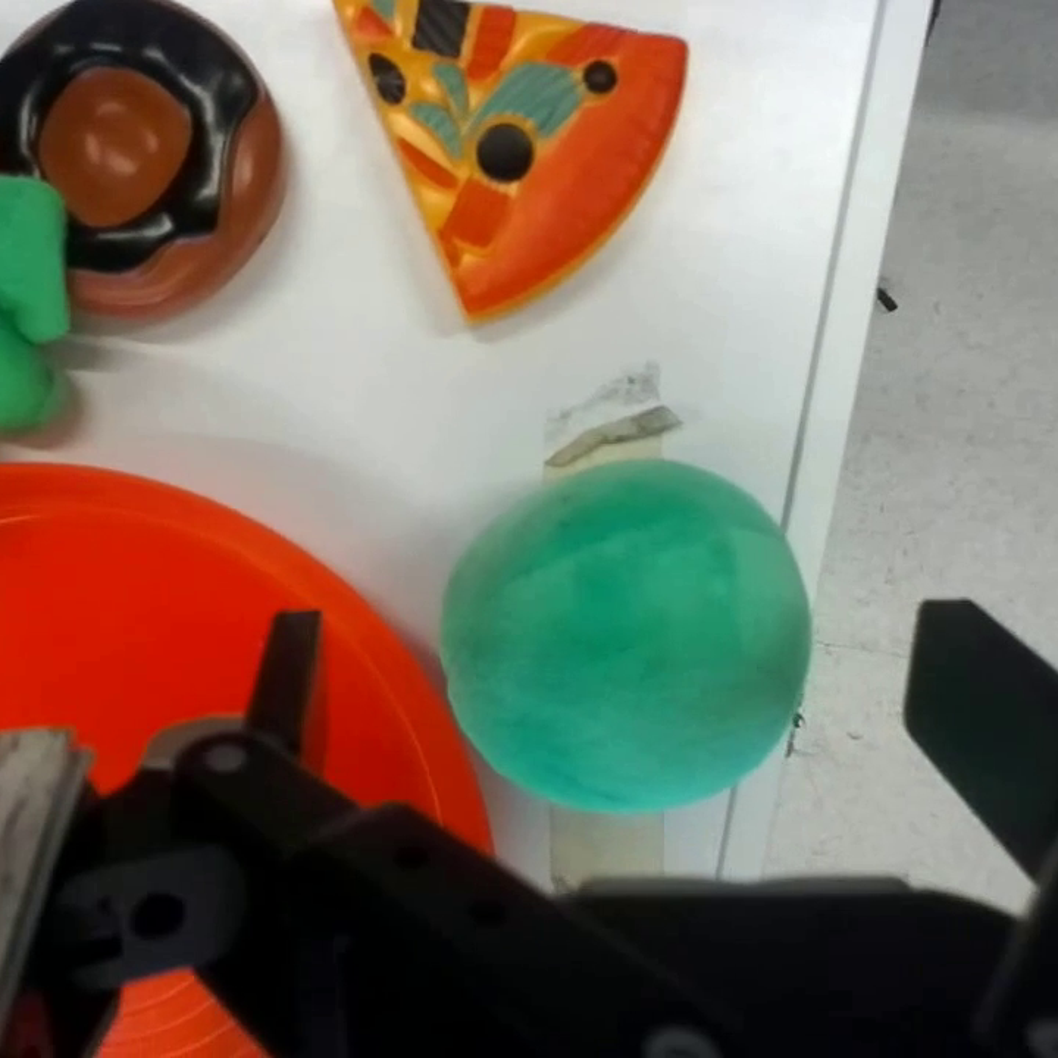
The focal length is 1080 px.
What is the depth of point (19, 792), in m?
0.11
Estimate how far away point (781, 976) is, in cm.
8.6
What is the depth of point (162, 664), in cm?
23.7
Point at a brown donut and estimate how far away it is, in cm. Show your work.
Position in the image: (112, 75)
Edges: (64, 202), (250, 65)
Span in pixels = sqrt((250 - 64)^2 + (202 - 65)^2) = 231 px
Actual span: about 4.3 cm
Depth = focal length * actual span / span in pixels = 1080 * 4.3 / 231 = 20.1 cm
